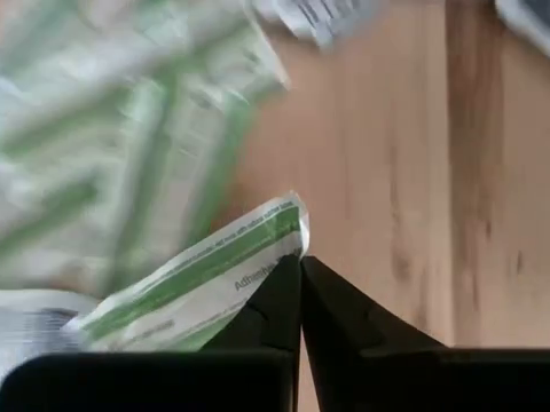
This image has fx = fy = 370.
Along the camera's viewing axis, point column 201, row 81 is 4.3 in out.
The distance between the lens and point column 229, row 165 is 4.5 in.
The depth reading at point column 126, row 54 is 4.3 in.
